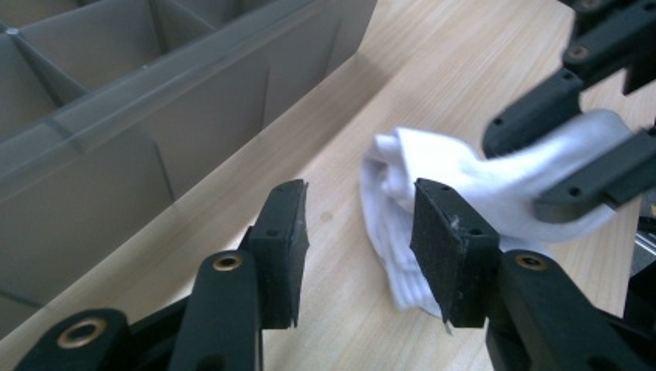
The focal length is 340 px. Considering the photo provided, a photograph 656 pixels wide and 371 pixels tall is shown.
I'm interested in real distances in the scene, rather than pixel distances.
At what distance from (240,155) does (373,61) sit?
0.416 ft

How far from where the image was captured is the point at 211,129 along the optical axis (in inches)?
5.44

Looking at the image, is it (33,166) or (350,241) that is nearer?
(33,166)

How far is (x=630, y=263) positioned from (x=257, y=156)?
0.735 ft

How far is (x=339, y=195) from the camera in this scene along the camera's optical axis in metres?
0.18

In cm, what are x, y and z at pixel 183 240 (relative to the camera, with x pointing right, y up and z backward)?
(-6.4, -2.4, -14.8)

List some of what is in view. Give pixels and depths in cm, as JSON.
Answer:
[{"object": "sock", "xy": [455, 166], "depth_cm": 11.9}]

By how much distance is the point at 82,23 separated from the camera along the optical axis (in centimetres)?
14.2

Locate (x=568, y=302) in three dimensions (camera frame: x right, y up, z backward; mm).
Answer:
(41, -20, -57)

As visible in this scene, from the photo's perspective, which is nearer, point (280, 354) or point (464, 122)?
point (280, 354)

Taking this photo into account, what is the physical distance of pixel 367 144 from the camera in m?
0.20

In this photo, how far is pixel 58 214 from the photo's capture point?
9.7 centimetres

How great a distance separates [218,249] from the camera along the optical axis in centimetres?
14.9

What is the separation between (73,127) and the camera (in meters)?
0.08

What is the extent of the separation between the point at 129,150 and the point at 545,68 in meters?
0.33

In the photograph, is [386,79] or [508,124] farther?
[386,79]

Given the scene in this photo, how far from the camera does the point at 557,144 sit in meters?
0.12

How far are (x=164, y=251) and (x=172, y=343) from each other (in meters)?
0.09
